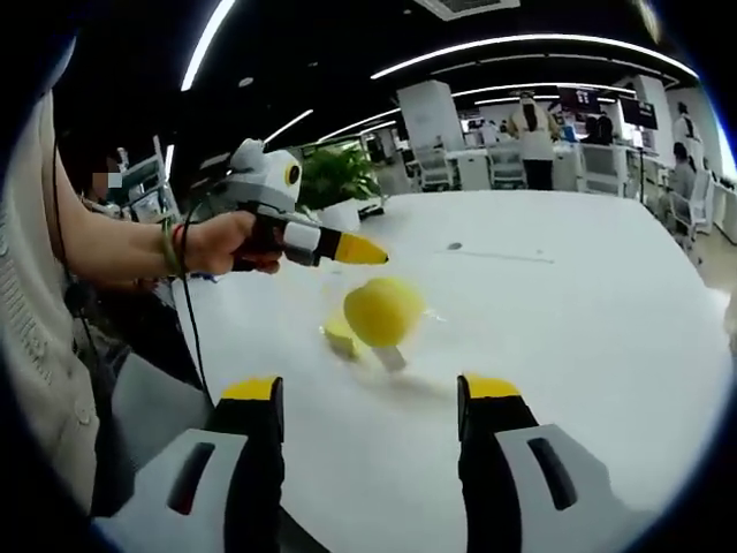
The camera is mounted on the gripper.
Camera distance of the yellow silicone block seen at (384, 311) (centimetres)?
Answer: The camera is 24.3 cm from the yellow silicone block seen at (384, 311).
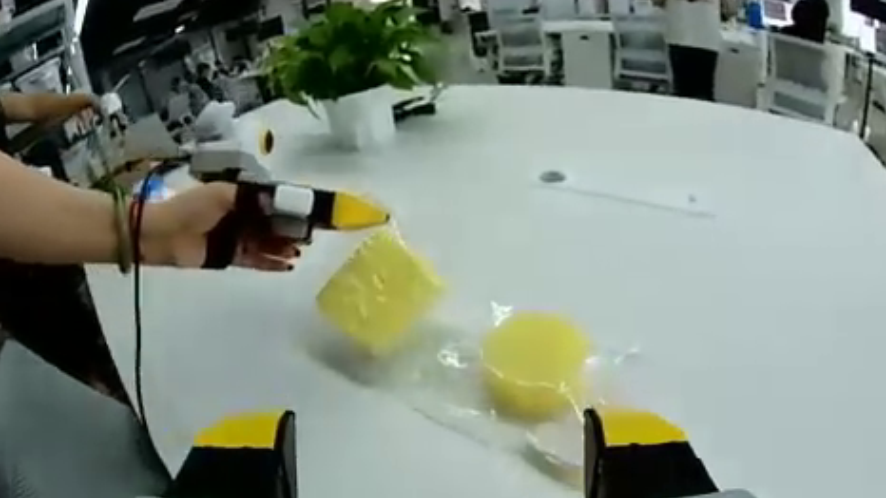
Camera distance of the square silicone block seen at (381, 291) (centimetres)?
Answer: The camera is 33.5 cm from the square silicone block seen at (381, 291).
